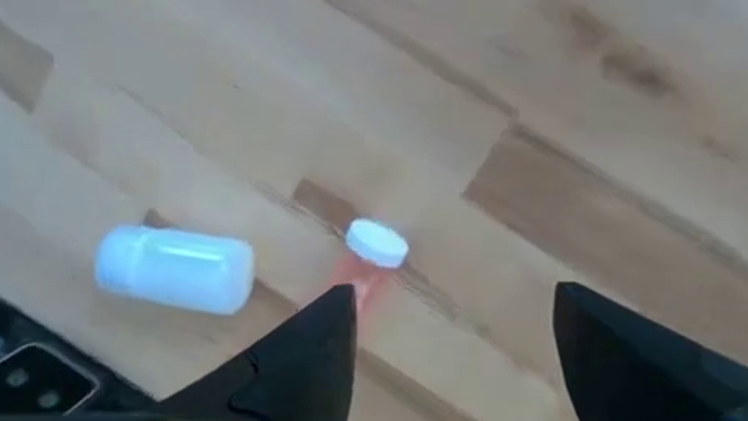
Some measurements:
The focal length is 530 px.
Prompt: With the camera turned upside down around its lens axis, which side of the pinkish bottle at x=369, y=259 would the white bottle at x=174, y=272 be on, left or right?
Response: right

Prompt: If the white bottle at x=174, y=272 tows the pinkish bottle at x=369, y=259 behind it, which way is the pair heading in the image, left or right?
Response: left

